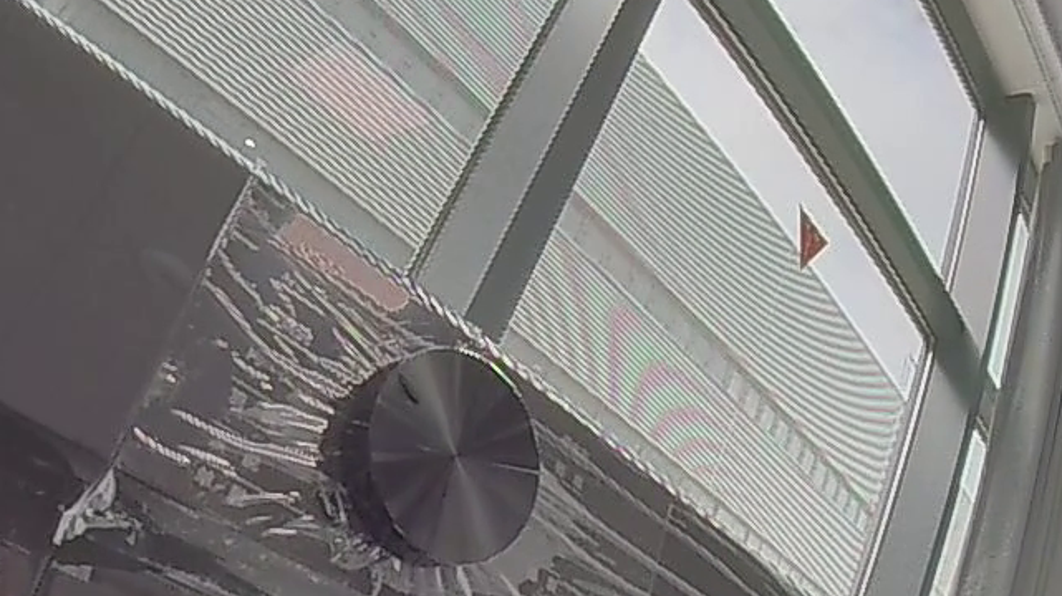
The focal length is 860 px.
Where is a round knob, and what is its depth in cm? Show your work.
Location: (429, 439)
Endpoints: (436, 348), (436, 563)
Span in the image = 563 − 348 = 215 px
Physical span ≈ 5.7 cm
Depth = focal length × physical span / span in the image = 860 × 5.7 / 215 = 22.8 cm
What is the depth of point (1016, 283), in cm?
230.4
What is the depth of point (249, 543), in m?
0.203
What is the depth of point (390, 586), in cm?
22.6
